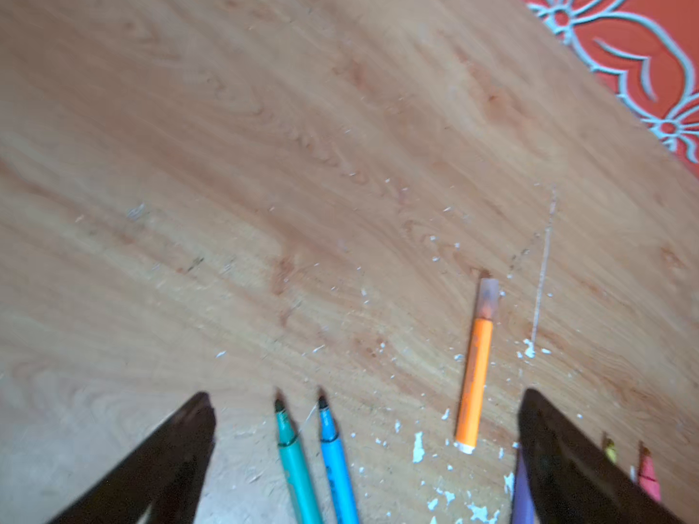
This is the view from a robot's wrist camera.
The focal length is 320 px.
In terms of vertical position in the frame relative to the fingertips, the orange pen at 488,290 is further up.
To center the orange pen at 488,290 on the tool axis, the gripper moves 11.9 centimetres to the right and 9.4 centimetres down.
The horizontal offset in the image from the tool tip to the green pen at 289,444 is 4.5 centimetres to the left.
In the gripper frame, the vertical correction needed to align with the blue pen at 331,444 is 13.7 centimetres down.
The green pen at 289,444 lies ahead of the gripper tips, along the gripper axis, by 6.8 centimetres.
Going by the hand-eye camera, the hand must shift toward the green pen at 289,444 down.
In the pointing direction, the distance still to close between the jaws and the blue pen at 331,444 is 7.3 centimetres.
